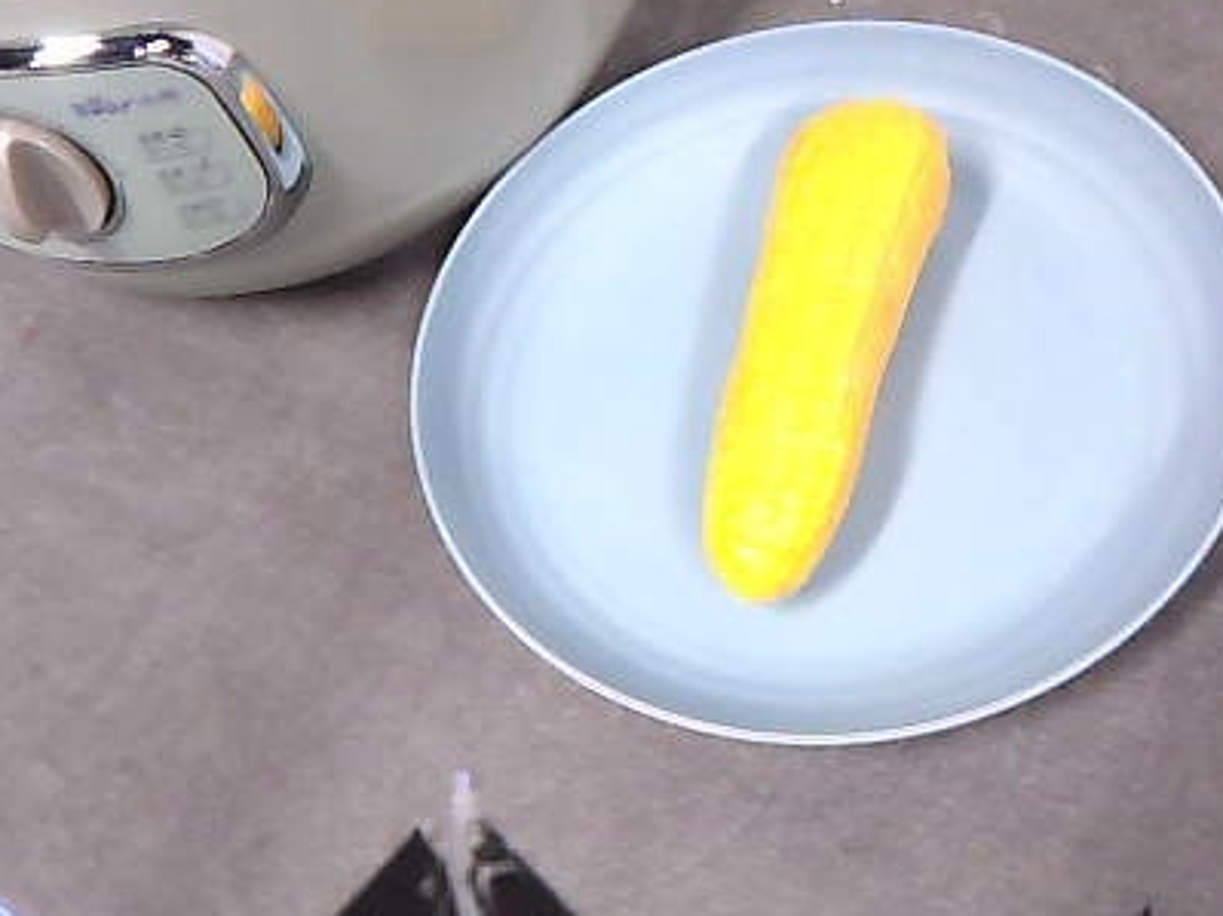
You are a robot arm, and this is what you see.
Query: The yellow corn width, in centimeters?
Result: Approx. 3 centimeters
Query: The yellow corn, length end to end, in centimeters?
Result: Approx. 13 centimeters
